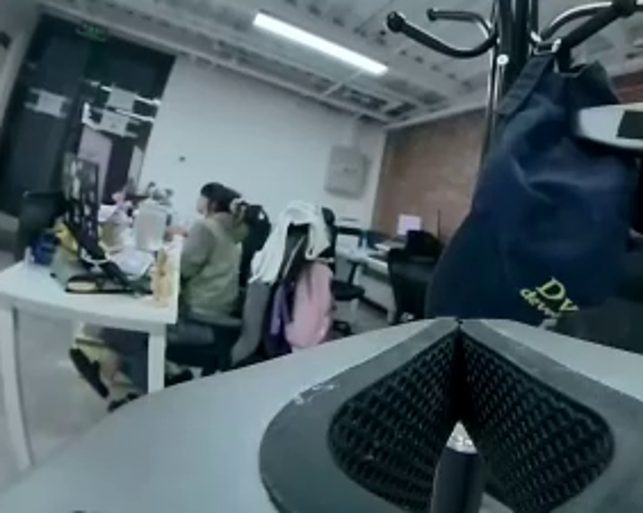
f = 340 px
What's the as-the-crow-flies distance from the spot at (479,35) to the spot at (416,19)? I need it in cm. Number only. 60
Give the depth of the spot at (434,156) relative to the camera. I need it in cm. Number only. 375
Measured from the camera, is the spot at (616,44) farther than the spot at (308,169)? (Y/N) N
Measured from the camera, is the spot at (345,208) farther than the spot at (416,19)? (Y/N) Y
In terms of distance to the camera, which is greater: the spot at (479,35) or the spot at (174,30)? spot at (174,30)
How far apart, point to point, are the spot at (434,156) and the spot at (345,208)? I need it in cm. Number only. 154
